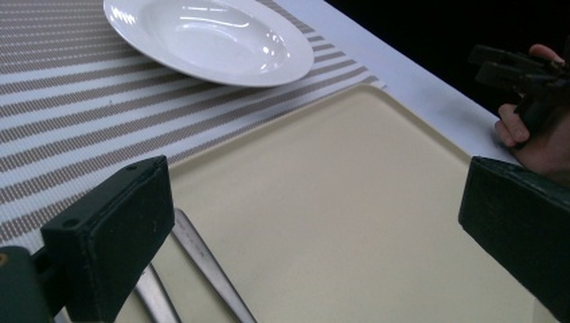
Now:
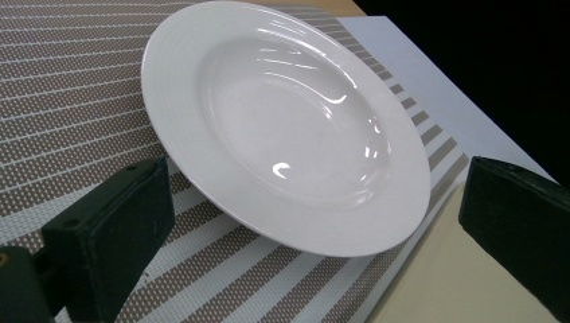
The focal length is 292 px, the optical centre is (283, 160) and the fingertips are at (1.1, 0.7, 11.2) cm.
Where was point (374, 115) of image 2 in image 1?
[270, 29]
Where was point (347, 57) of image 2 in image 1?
[247, 0]
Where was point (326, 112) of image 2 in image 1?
[235, 37]
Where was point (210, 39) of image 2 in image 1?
out of view
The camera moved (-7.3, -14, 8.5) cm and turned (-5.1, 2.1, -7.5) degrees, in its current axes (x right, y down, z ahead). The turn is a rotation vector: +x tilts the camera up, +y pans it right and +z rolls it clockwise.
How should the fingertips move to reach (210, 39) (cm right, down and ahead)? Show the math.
Match in image 1: out of view, so can't triangulate
Depth by eye ≈ 20.2 cm
Right of the camera = (x − centre x) × depth ÷ focal length = (210 − 283) × 20.2 ÷ 292 = -5.0 cm
Down from the camera = (y − centre y) × depth ÷ focal length = (39 − 160) × 20.2 ÷ 292 = -8.4 cm
Offset = (right, down, depth) − fingertips = (-5.0, -8.4, 20.2) − (1.1, 0.7, 11.2) = (-6.1, -9.1, 9.0) cm
Between the fingers? no
